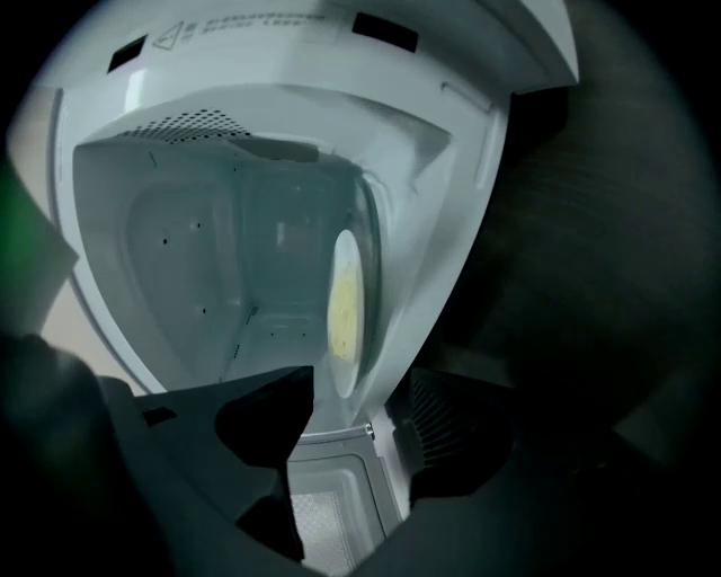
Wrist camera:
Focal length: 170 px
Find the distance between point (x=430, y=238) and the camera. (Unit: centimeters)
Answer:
8.5cm
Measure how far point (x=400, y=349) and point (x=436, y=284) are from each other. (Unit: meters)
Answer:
0.055m
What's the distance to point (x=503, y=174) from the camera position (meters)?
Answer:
0.082m
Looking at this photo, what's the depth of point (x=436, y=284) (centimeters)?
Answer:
9.6cm
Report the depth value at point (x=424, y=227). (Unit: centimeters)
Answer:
8.7cm
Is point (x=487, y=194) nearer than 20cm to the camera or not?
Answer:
yep
